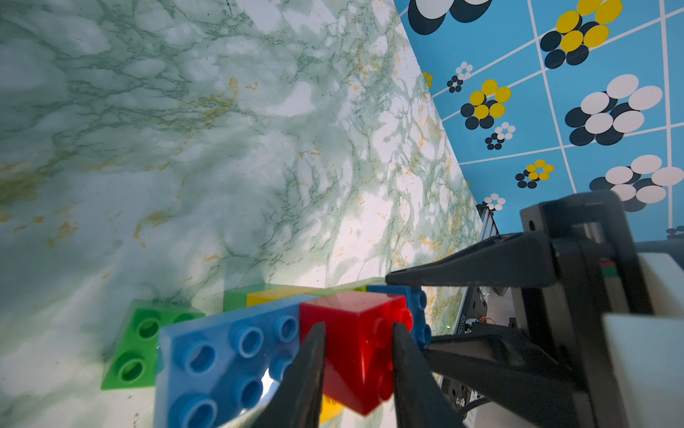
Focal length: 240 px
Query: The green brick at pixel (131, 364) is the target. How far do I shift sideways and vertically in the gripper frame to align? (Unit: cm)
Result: left by 10.3 cm and down by 2.6 cm
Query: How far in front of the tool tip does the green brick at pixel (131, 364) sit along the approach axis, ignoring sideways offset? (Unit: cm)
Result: 0.5 cm
